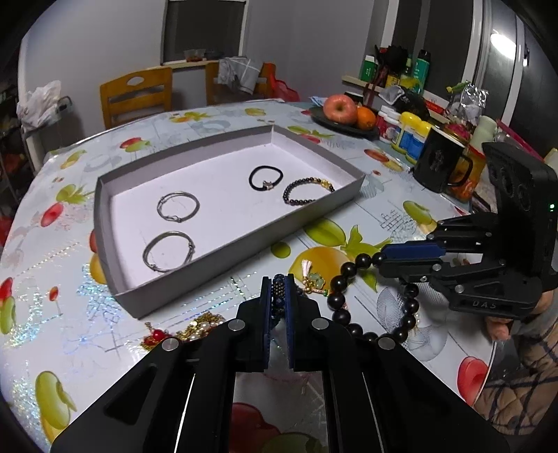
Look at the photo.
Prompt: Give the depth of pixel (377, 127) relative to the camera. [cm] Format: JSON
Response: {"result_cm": 52.2}

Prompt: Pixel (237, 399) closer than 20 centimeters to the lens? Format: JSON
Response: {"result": true}

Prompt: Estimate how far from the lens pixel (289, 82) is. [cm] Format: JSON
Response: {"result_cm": 130.1}

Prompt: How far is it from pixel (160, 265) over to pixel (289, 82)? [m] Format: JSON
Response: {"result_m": 1.597}

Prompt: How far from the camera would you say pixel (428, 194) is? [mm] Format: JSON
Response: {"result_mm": 336}

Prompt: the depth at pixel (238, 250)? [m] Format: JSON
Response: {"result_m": 0.164}

